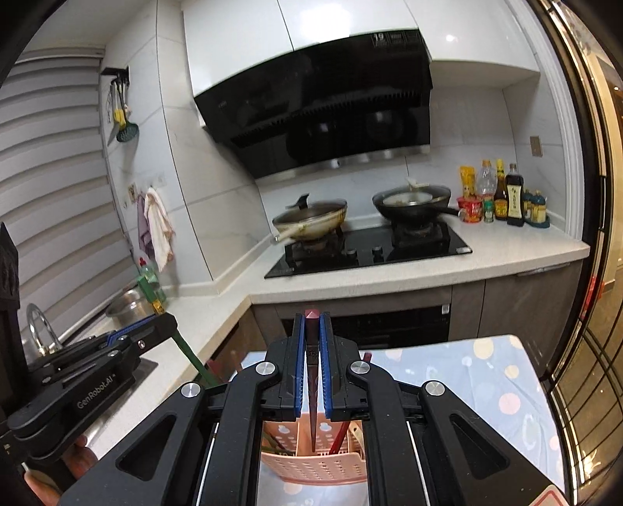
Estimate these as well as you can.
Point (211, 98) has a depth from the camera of 732 millimeters.
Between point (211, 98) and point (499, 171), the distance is 1250 millimeters.
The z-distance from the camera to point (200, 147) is 823 millimeters.
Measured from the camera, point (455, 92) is 816 millimeters away.
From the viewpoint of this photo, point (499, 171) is 775 millimeters away.
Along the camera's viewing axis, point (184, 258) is 846 millimeters out.
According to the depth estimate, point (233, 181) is 1048 millimeters from the camera.
